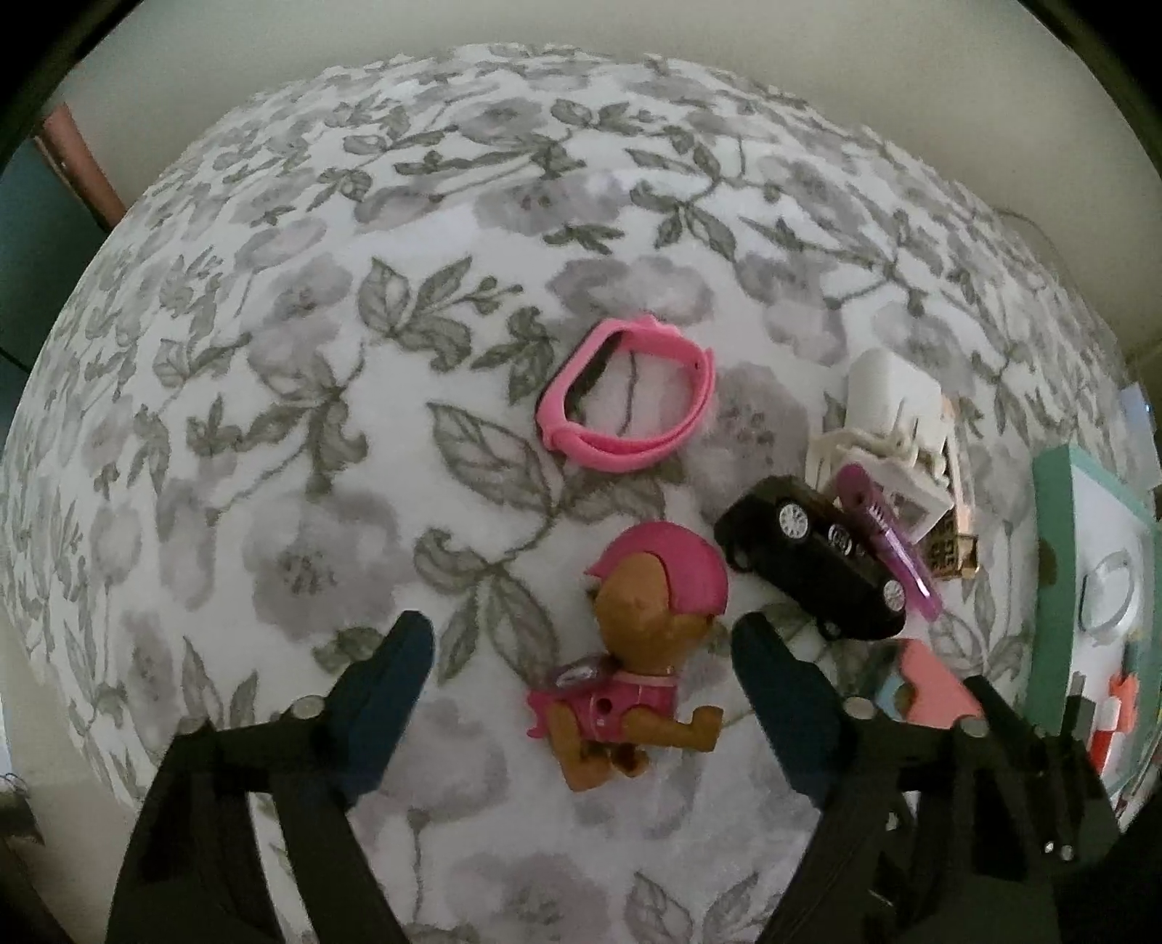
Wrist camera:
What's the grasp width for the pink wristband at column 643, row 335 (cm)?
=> 4.6cm.
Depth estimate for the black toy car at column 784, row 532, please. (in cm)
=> 11.3cm.
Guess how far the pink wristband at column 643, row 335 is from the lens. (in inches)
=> 6.0in.
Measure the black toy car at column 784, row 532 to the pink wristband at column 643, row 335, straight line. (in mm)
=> 85mm.
